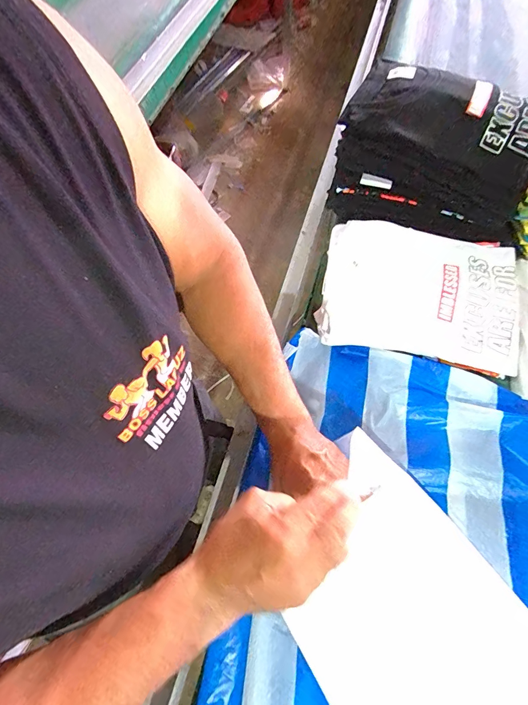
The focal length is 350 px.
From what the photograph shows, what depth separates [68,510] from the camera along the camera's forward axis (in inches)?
8.18

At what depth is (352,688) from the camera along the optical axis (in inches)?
13.62

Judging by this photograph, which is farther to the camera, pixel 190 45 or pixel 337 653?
pixel 190 45

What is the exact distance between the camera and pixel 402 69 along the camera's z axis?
0.517 m

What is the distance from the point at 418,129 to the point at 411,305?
0.245 meters

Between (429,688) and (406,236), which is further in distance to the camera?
(406,236)

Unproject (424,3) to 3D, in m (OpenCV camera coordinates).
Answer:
(0.423, -0.914, 0.916)

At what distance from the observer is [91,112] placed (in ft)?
0.617

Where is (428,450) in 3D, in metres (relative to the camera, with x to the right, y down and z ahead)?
(0.220, 0.130, 0.469)

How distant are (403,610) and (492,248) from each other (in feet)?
1.766

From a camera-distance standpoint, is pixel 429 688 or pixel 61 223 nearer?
pixel 61 223

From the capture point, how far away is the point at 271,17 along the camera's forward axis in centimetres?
215.0

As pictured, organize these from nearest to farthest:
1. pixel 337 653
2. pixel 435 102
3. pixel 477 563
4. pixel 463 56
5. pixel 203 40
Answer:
pixel 337 653 → pixel 477 563 → pixel 435 102 → pixel 463 56 → pixel 203 40

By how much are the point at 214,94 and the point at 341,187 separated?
2012mm

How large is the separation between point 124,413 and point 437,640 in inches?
16.16

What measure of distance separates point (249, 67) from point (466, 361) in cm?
256.1

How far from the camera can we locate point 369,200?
1.921 feet

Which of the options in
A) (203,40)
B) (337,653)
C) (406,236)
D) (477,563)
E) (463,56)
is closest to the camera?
(337,653)

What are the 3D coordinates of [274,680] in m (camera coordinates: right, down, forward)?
(0.012, 0.338, 0.368)

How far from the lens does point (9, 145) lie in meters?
0.153

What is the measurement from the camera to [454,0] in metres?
0.930

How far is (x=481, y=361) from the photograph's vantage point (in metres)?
0.503

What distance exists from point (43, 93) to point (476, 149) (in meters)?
0.559
